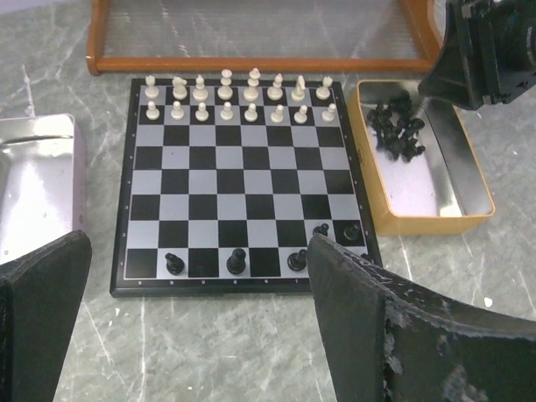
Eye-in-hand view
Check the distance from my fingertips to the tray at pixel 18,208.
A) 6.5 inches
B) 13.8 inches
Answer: B) 13.8 inches
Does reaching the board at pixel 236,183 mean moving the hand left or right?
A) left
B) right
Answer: B) right
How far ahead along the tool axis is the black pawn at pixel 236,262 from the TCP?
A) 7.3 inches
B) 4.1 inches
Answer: B) 4.1 inches
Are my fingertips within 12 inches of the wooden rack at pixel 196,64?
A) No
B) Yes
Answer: A) No
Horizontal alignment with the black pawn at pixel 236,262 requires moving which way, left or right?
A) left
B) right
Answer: B) right
